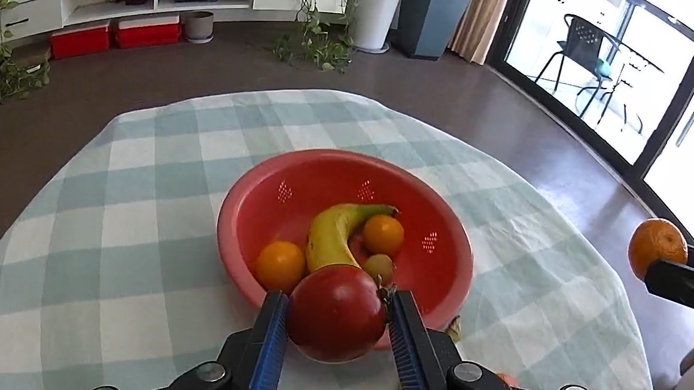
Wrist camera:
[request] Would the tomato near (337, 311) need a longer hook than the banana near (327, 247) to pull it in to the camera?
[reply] No.
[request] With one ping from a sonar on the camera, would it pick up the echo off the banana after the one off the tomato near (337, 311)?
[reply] Yes.
